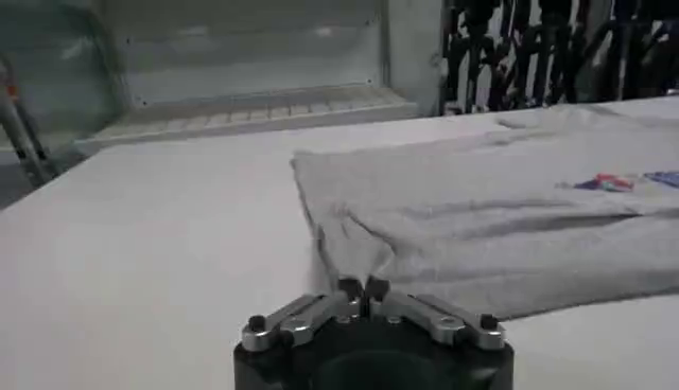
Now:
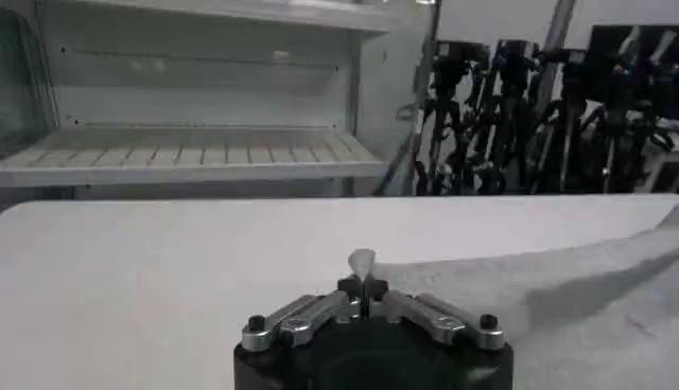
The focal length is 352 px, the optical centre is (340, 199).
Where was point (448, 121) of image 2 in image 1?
[482, 57]
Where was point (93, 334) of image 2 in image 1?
[168, 205]
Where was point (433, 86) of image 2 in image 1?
[463, 25]
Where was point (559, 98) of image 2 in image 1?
[612, 18]
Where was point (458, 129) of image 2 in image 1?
[493, 62]
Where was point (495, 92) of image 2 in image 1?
[533, 21]
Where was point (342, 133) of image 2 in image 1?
[377, 86]
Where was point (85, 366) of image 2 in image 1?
[163, 219]
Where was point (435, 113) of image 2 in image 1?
[469, 54]
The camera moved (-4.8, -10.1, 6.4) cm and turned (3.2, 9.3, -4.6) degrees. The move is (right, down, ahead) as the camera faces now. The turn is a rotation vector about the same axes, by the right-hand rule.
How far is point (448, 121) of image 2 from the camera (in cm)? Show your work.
In image 1: (482, 57)
Lens distortion: small
With the camera's turn undone = (482, 57) rotated by (-3.2, -9.3, 4.6) degrees = (426, 95)
Shift in y = 95 − 121 = -26 px
Pixels from centre = 95 − 199 = -104 px
Depth = (focal length × move down − pixels from centre × move ahead) / shift = (352 × (-10.1) − (-104) × 6.4) / (-26) = (-3555.2 − (-665.6)) / (-26) = -2889.6 / (-26) = 111.1 cm
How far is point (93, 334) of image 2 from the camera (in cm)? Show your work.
In image 1: (168, 205)
Lens distortion: small
With the camera's turn undone = (168, 205) rotated by (-3.2, -9.3, 4.6) degrees = (89, 209)
Shift in y = 209 − 334 = -125 px
Pixels from centre = 209 − 199 = 10 px
Depth = (focal length × move down − pixels from centre × move ahead) / shift = (352 × (-10.1) − 10 × 6.4) / (-125) = (-3555.2 − 64) / (-125) = -3619.2 / (-125) = 29.0 cm
